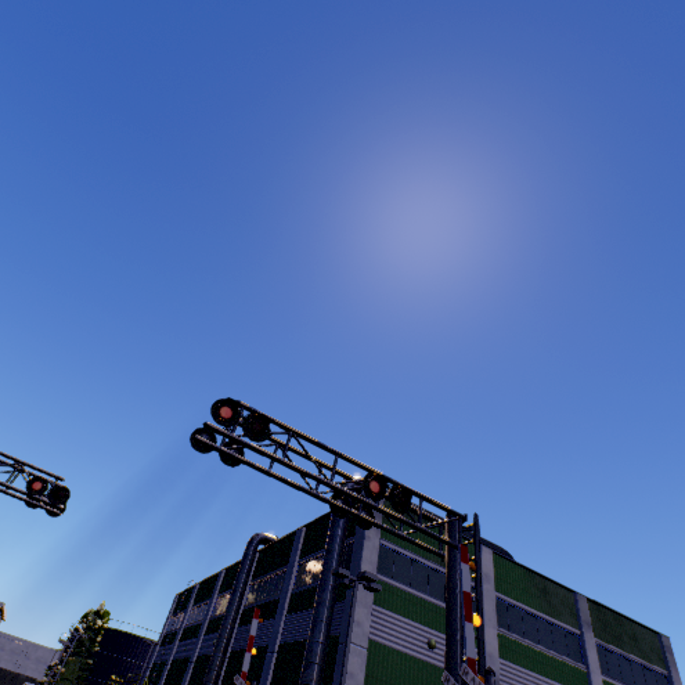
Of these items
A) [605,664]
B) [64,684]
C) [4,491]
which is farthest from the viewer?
[64,684]

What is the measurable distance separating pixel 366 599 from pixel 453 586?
11.2 m

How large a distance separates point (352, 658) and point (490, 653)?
28.0 feet

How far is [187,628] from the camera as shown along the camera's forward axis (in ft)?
133

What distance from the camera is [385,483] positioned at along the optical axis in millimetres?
10926

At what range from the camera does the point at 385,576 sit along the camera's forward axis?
870 inches

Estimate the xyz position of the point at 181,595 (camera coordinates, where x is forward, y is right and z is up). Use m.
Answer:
(48.63, -18.91, -30.13)

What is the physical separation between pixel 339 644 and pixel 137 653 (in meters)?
58.0

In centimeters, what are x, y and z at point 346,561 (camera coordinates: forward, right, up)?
(2334, 11, -1209)

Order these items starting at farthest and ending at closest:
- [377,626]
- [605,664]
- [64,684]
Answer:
1. [64,684]
2. [605,664]
3. [377,626]

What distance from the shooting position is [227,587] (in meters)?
36.8

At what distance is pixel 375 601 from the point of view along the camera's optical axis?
69.1 feet

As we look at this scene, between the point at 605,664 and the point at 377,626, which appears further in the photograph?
the point at 605,664

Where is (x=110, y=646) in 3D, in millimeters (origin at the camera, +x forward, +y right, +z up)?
(58635, -33612, -44477)

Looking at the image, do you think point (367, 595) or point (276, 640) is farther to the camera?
point (276, 640)

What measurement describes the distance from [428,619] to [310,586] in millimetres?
6823

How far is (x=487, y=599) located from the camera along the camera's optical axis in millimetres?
24573

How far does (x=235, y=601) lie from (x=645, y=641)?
27.7 metres

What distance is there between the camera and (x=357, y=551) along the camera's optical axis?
22306 millimetres

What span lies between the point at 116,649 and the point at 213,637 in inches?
1534

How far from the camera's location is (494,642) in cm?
2323

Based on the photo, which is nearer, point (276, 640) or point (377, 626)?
point (377, 626)

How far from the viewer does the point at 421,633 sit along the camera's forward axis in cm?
2144
